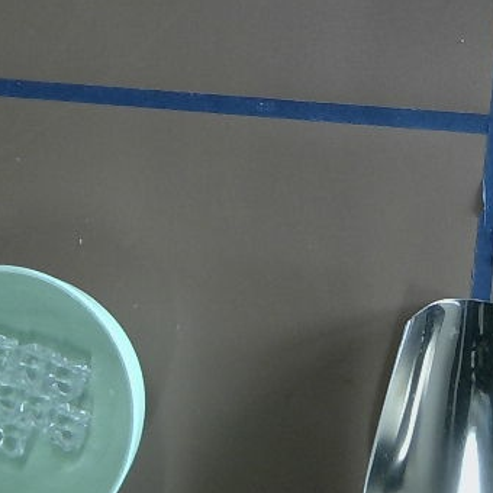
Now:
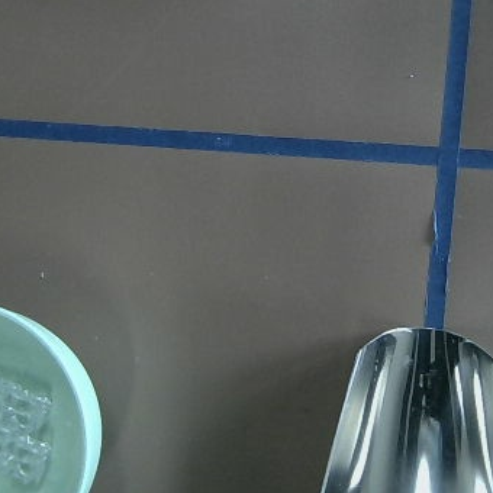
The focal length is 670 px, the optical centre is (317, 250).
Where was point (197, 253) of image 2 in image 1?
[239, 221]
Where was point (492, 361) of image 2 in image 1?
out of view
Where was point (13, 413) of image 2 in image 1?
[54, 381]
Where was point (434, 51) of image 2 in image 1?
[486, 15]
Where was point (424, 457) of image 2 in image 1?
[472, 430]
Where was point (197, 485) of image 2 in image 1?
[239, 454]
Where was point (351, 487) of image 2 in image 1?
[398, 459]
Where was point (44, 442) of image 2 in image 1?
[84, 410]
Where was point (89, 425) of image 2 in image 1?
[135, 393]
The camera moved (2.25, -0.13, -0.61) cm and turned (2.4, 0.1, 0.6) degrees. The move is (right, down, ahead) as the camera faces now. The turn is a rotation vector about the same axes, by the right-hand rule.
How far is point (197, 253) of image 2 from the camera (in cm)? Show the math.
Match in image 1: (239, 221)
Lens distortion: small
Corrected for the turn = (239, 221) rotated by (-2.4, -0.1, -0.6) degrees = (238, 250)
Disparity in x = 238 - 197 = 41 px
Pixels from centre = 238 - 317 = -79 px
Depth = (focal length * move right - pixels from centre * move ahead) / disparity = (670 * 2.25 - (-79) * (-0.61)) / 41 = (1507.5 - 48.19) / 41 = 1459.31 / 41 = 35.6 cm
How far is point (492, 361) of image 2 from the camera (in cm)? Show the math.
Match in image 1: out of view, so can't triangulate
Depth by eye ≈ 33.1 cm
